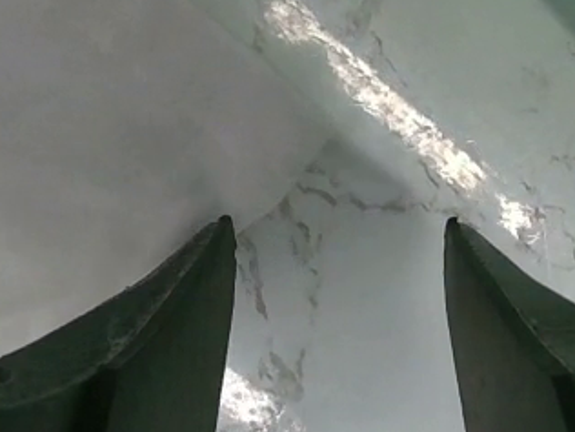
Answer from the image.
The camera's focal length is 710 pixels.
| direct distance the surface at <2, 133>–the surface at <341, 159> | 70 mm |
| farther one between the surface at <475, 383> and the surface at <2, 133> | the surface at <2, 133> |
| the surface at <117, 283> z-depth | 158 mm |
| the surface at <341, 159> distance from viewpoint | 157 mm |
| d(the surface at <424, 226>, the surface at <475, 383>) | 52 mm |
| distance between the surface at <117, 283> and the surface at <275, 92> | 53 mm |
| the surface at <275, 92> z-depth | 150 mm |
